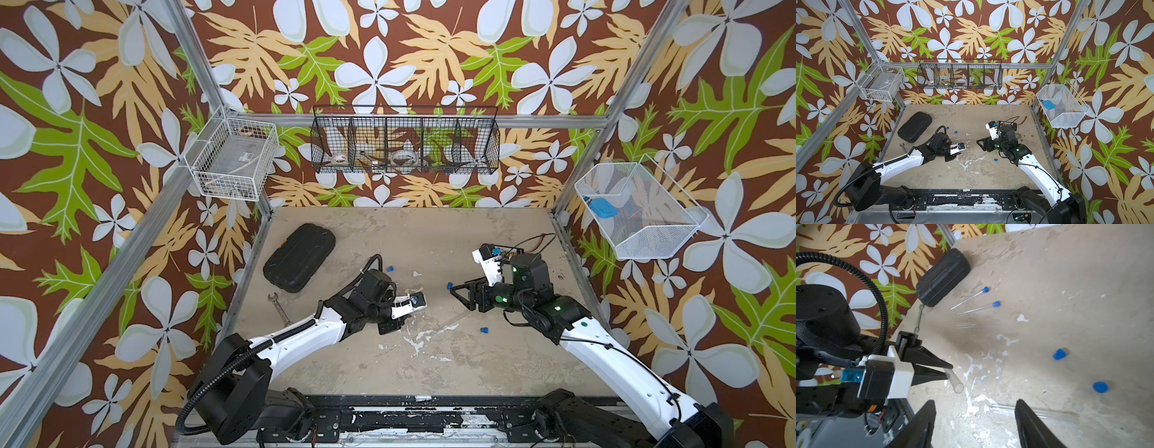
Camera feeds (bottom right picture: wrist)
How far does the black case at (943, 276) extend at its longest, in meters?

around 0.240 meters

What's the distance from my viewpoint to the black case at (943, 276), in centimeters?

The depth is 49.0 centimeters.

